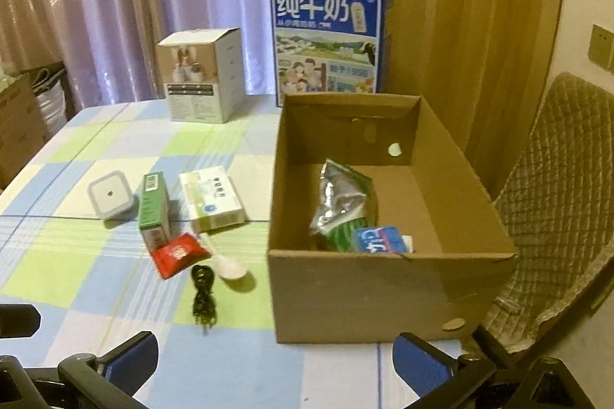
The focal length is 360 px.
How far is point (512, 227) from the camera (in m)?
0.80
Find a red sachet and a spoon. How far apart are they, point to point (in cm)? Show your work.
Red sachet: at (184, 251), depth ≈ 44.2 cm
Spoon: at (227, 268), depth ≈ 42.8 cm
Gap in the image plane ≈ 6.0 cm
Depth gap = 44.2 - 42.8 = 1.4 cm
Straight-line distance = sqrt(gap in the image plane^2 + depth gap^2) = sqrt(6.0^2 + 1.4^2) = 6.2 cm
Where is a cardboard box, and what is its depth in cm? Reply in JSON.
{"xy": [200, 62], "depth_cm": 62.2}
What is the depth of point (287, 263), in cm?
27.6
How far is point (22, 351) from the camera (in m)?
0.35
